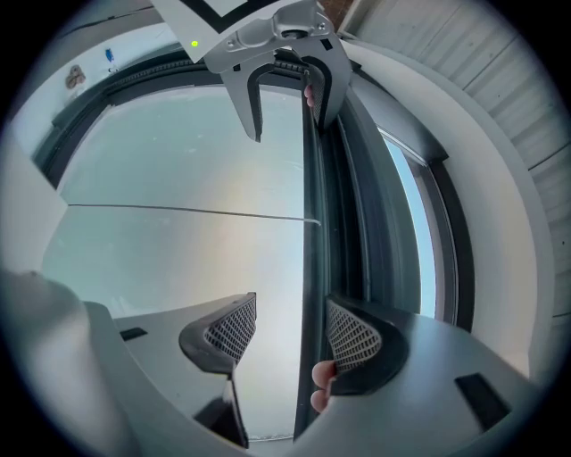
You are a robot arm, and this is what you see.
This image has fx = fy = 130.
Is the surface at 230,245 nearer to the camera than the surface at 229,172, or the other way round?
That's the surface at 230,245.
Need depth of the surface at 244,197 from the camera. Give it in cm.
About 18.3 cm from the camera.
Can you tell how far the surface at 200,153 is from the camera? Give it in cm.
Roughly 18.3 cm.
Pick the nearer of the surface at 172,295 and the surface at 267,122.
The surface at 172,295 is nearer the lens.
